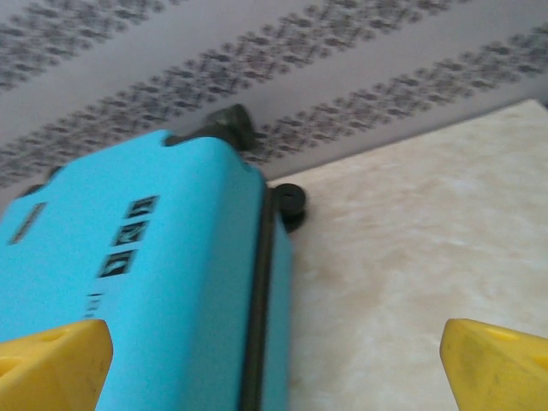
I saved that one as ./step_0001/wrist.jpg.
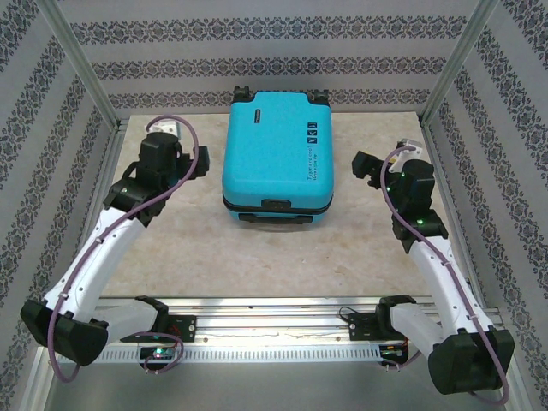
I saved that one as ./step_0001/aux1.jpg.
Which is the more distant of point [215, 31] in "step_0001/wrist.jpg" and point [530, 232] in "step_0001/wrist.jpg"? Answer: point [215, 31] in "step_0001/wrist.jpg"
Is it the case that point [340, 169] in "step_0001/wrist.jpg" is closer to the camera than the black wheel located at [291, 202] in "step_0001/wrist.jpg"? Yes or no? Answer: no
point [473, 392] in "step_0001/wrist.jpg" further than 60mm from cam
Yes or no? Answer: yes
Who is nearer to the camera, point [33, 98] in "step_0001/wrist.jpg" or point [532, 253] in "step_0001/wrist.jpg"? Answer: point [532, 253] in "step_0001/wrist.jpg"
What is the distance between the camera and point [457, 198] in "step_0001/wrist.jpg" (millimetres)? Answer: 425mm
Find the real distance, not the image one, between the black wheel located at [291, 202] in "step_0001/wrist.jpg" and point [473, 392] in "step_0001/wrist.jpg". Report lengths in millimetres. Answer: 399mm
